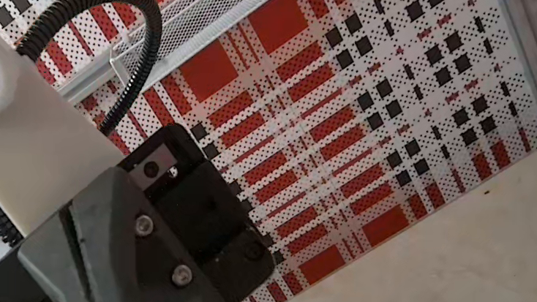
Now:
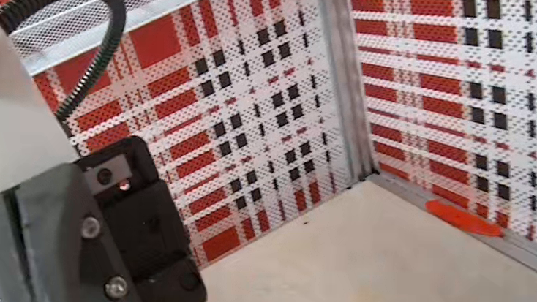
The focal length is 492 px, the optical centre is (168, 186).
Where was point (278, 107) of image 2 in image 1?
[436, 63]
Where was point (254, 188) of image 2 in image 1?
[417, 160]
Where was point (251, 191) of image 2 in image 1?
[414, 164]
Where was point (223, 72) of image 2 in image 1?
[360, 37]
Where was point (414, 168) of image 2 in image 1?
out of view
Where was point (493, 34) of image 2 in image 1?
out of view
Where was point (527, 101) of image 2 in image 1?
out of view
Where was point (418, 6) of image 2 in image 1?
out of view
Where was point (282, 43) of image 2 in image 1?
out of view
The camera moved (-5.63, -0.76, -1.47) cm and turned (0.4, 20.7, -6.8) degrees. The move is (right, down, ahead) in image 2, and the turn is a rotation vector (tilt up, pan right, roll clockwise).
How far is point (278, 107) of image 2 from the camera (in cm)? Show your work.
In image 1: (436, 63)
Lens distortion: small, but non-square pixels can throw off triangulation
Estimated depth ~ 82.1 cm
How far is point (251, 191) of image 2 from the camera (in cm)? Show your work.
In image 1: (414, 164)
Lens distortion: small
Corrected for the turn = (414, 164) rotated by (-0.4, -20.7, 6.8) degrees = (219, 186)
Disparity in x = 219 - 251 = -32 px
Pixels from centre = 219 - 168 = 51 px
Depth = (focal length * move right - pixels from centre * move ahead) / disparity = (492 * (-5.63) - 51 * (-1.47)) / (-32) = (-2769.96 - (-74.97)) / (-32) = -2694.99 / (-32) = 84.2 cm
